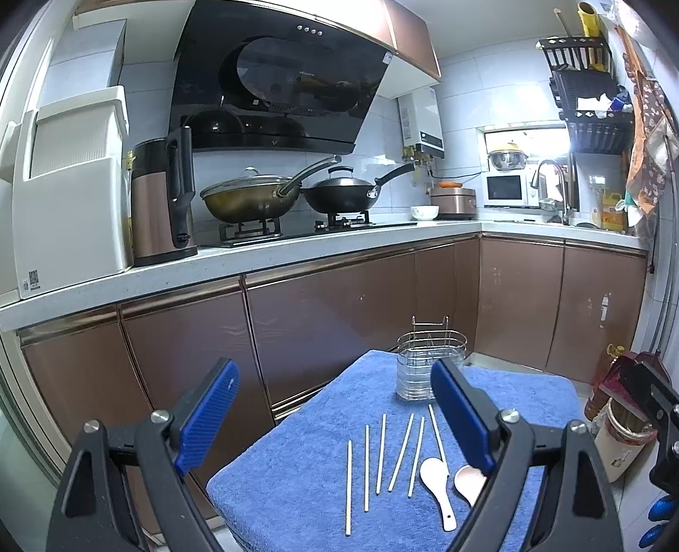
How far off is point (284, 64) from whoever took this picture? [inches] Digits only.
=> 27.5
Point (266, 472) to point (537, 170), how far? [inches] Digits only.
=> 65.6
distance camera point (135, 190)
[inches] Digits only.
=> 16.1
